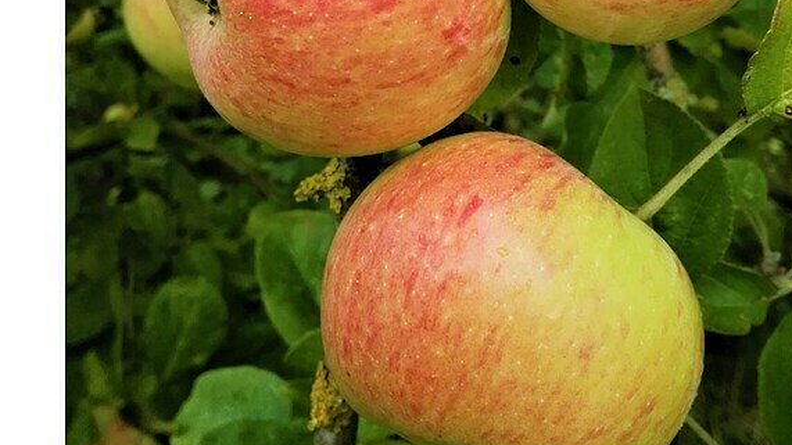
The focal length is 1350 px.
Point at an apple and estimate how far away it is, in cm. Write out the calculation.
Location: (511, 322)
Endpoints: (355, 203), (669, 441)
Apparent span = √((669 - 355)² + (441 - 203)²) = 394 px
Actual span ≈ 7.5 cm
Distance = focal length · actual span / apparent span = 1350 · 7.5 / 394 = 25.7 cm
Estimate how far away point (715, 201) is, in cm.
30.4
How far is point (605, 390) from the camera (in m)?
0.254
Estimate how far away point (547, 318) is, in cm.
25.1
